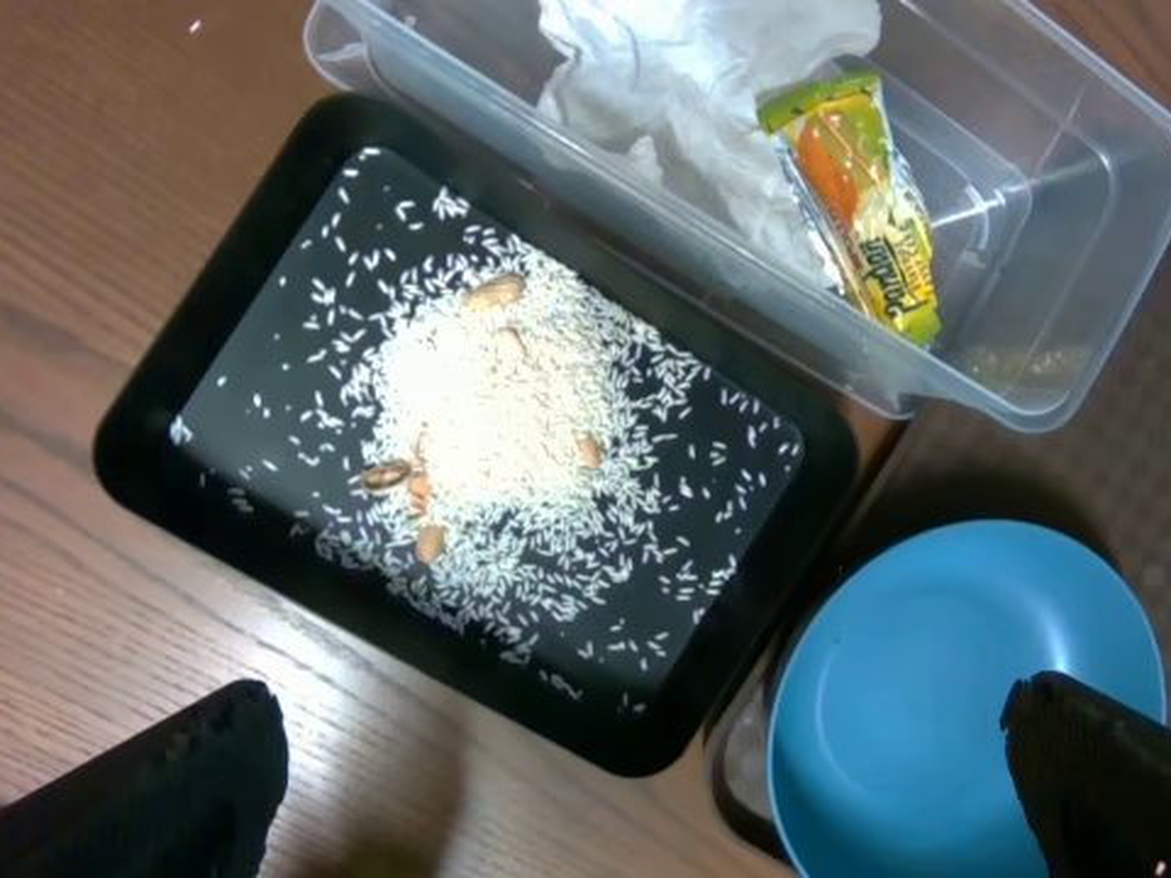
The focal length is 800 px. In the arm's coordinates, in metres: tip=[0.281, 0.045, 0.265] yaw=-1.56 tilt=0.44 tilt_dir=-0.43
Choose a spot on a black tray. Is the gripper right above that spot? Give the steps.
Black tray: pixel (154, 476)
Going straight down, the gripper lands at: (519, 480)
Offset right in the picture ≈ -0.154 m
Offset up in the picture ≈ 0.002 m
Picture right, in the arm's axes = (cos(yaw), sin(yaw)) = (cos(-1.56), sin(-1.56)) = (0.011, -1.000)
Picture up, in the arm's axes = (-sin(yaw), cos(yaw)) = (1.000, 0.011)
Move = offset right × picture right + offset up × picture up = -0.154 × (0.011, -1.000) + 0.002 × (1.000, 0.011) = (0.000, 0.154) m
Goal = tip + move = (0.281, 0.045) + (0.000, 0.154) = (0.281, 0.199) m
Length of the move = √(0.000² + 0.154²) = 0.154 m
Lined up (within 0.02 m)? 0.154 ≥ 0.02, so no
